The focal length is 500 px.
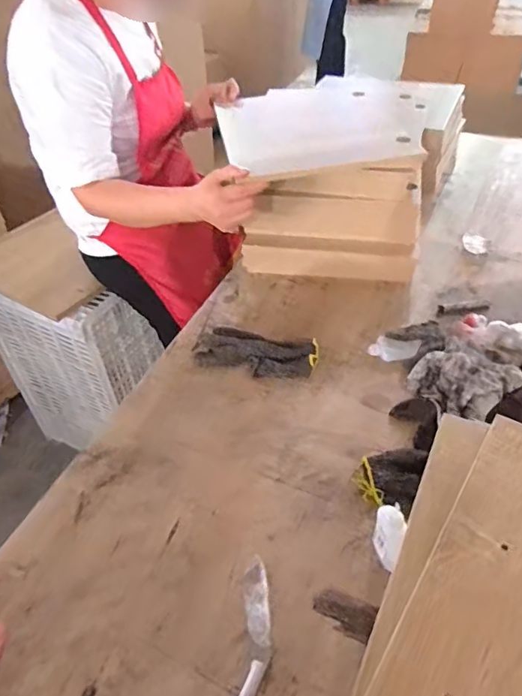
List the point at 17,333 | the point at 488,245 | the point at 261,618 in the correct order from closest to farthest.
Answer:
the point at 261,618 < the point at 488,245 < the point at 17,333

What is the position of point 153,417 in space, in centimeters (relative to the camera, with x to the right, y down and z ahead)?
(-15.8, 10.2, 72.3)

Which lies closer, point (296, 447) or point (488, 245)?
point (296, 447)

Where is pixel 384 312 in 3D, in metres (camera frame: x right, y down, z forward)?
(0.218, -0.062, 0.881)

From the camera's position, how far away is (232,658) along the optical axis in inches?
18.84

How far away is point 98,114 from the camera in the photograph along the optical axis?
90.2cm

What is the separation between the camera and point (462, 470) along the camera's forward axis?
0.35 metres

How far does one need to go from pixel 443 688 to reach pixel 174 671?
0.31 metres

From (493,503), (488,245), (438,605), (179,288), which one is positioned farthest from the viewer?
(179,288)

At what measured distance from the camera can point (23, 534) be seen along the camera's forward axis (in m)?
0.59

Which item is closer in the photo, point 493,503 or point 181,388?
point 493,503

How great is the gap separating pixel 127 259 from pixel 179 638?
2.708ft

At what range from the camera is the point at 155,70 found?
102.2 centimetres

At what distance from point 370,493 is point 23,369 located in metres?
1.22

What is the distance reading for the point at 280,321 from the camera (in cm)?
87.7

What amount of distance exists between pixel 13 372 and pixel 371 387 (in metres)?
1.18

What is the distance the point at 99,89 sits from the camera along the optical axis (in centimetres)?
88.4

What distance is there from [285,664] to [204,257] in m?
0.90

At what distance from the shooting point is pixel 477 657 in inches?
10.48

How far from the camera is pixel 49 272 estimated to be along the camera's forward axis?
122.8 centimetres

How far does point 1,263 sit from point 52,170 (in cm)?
34.4

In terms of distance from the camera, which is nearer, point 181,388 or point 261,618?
point 261,618

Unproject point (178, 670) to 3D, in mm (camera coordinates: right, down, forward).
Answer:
(-80, 312, 475)
